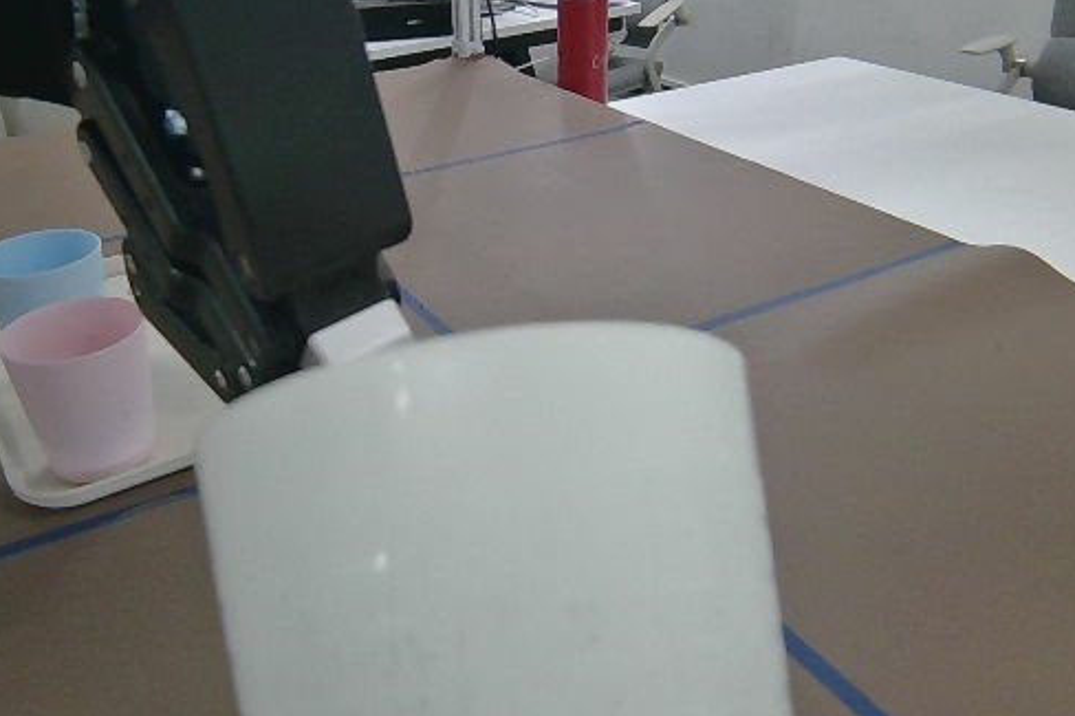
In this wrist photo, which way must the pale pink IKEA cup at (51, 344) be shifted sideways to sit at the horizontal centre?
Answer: right
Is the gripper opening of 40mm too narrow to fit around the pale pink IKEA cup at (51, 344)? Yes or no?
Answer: yes
